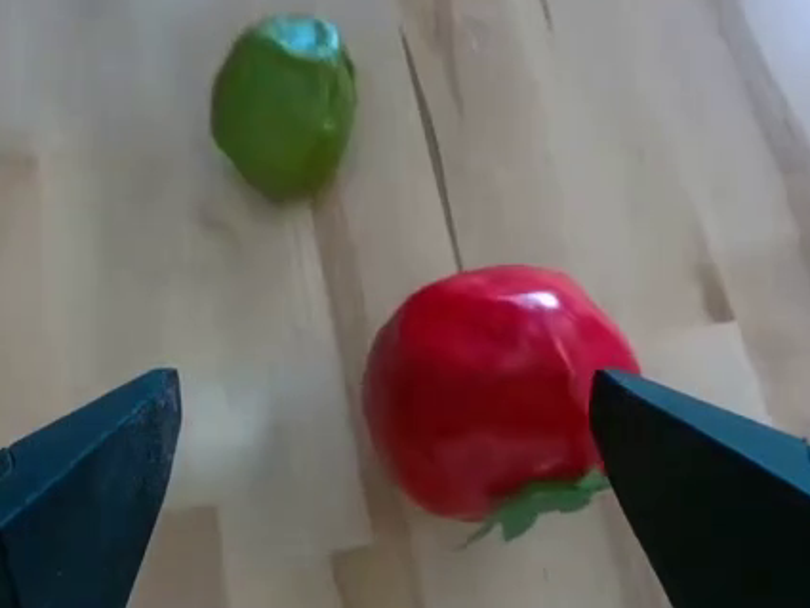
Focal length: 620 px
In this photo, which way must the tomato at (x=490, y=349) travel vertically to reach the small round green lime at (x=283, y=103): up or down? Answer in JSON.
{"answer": "up"}
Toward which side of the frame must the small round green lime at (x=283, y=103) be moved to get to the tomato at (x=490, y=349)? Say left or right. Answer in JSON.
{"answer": "right"}
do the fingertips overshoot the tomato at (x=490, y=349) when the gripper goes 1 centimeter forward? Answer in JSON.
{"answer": false}
